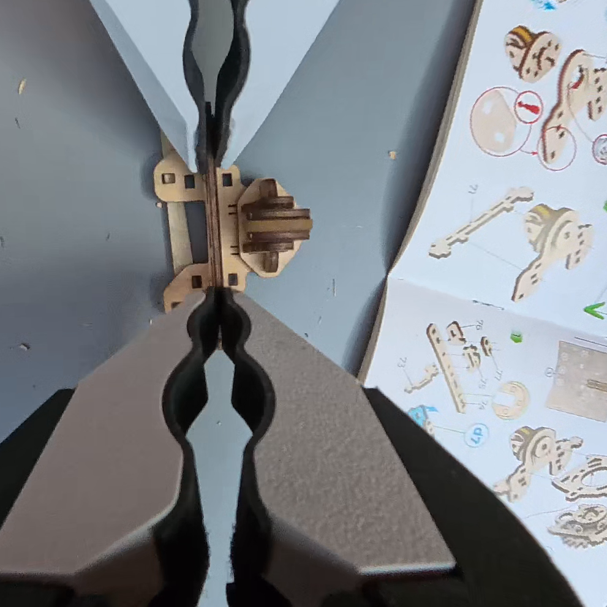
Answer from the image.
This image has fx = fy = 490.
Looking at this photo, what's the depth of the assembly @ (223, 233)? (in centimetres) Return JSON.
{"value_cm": 16.1}
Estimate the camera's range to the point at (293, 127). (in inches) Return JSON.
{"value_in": 6.7}
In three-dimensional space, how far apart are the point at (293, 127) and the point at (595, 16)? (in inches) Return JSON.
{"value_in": 4.2}
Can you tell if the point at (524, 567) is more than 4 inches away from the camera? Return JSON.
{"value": false}
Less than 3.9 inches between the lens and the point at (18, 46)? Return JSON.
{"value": false}
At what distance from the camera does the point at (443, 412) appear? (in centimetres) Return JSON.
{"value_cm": 19.2}
